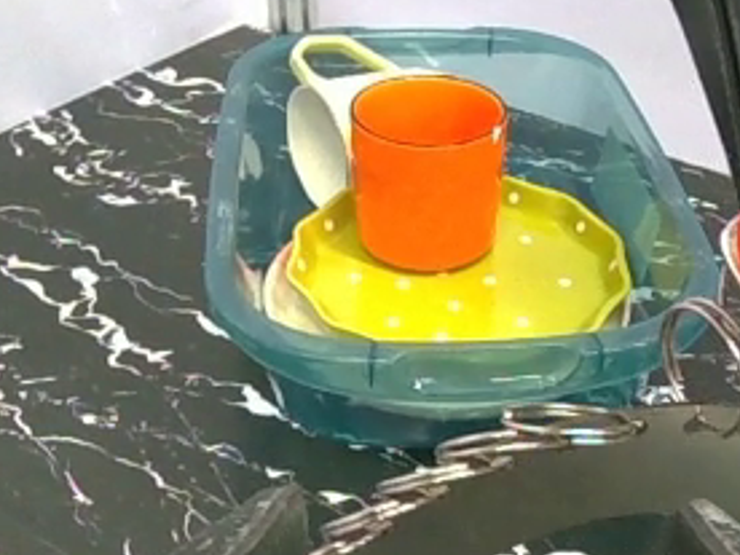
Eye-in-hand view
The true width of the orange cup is 85 mm.
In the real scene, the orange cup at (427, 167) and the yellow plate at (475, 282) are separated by 78 mm, point to point.
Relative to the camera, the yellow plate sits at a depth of 604 mm.
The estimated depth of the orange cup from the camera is 557 mm.
